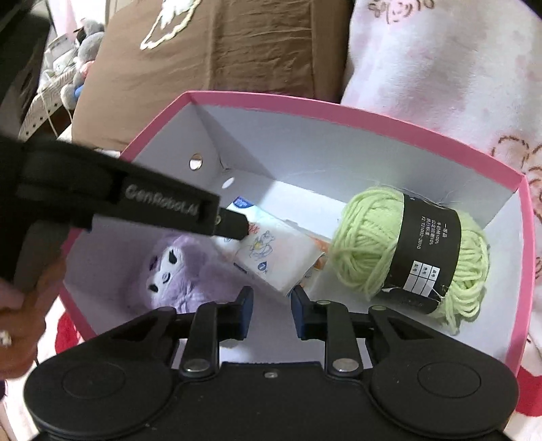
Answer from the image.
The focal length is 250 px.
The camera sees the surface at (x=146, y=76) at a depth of 25.0 cm.
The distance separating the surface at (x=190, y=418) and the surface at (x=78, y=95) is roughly 117.1 cm.
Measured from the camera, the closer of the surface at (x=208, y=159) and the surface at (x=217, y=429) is the surface at (x=217, y=429).
